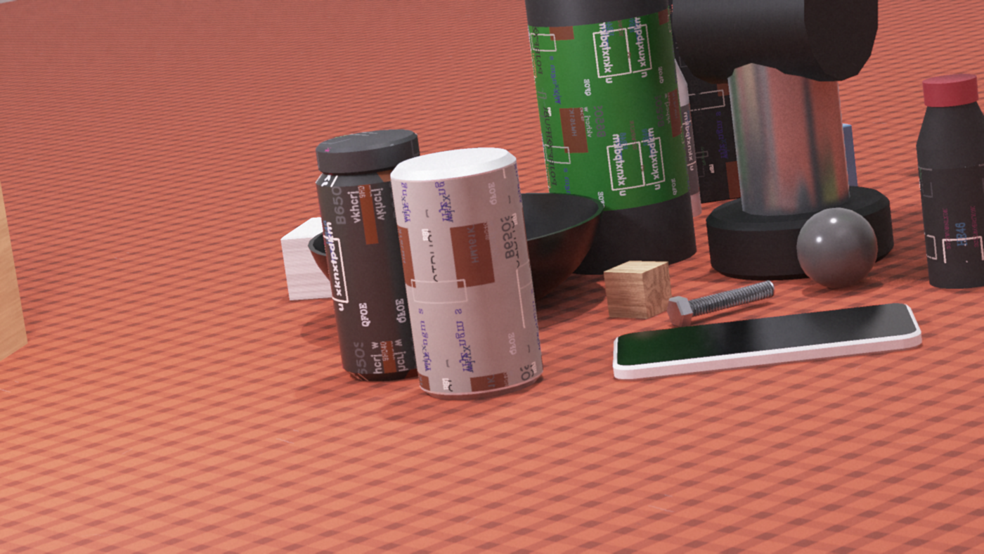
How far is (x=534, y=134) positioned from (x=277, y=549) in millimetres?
1093

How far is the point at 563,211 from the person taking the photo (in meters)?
1.65

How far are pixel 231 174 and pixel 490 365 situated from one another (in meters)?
0.89

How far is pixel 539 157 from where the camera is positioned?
6.950 ft

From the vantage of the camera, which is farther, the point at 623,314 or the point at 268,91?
the point at 268,91

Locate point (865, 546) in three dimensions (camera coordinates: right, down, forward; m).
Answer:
(0.150, 0.108, 1.075)

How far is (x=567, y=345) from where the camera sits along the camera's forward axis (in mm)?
1481

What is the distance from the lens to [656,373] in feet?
4.53

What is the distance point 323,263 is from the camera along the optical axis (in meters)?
1.56

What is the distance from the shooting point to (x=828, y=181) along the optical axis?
62.24 inches

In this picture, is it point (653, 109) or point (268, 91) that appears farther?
point (268, 91)

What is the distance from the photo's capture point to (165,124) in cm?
259.5

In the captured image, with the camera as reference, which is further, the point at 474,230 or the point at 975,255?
the point at 975,255

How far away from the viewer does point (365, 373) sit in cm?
145.1

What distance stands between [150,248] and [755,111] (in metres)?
0.55

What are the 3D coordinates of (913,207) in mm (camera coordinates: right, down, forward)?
(273, -45, 1732)

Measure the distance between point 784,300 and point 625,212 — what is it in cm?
15.6
